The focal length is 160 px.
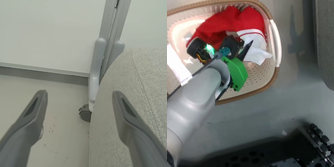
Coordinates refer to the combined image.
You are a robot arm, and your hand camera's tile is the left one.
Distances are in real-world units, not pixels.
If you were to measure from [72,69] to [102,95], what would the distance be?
35.4 centimetres

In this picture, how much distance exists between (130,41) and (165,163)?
0.59 metres

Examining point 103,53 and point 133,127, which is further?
point 103,53

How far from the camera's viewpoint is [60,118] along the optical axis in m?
0.57

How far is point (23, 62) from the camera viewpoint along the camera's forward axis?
665 millimetres

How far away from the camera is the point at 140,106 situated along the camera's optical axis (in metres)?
0.21

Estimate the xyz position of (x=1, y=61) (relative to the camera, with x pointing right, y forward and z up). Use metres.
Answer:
(-0.348, 0.662, 0.093)

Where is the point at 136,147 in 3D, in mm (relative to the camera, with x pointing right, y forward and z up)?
(24, 75, -29)

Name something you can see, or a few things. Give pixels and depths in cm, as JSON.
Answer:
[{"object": "caster", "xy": [85, 112], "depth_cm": 56.6}, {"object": "grey upright post", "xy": [119, 13], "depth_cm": 54.9}]

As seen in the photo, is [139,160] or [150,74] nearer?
[139,160]

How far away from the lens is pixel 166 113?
0.610 feet

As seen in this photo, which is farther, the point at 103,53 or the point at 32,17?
the point at 103,53

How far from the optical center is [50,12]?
548 millimetres

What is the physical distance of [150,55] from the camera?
292mm

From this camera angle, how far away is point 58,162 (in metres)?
0.45

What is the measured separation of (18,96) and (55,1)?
37.4 centimetres

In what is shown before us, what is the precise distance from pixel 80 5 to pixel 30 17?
17.8 centimetres

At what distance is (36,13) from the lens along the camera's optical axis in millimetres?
547
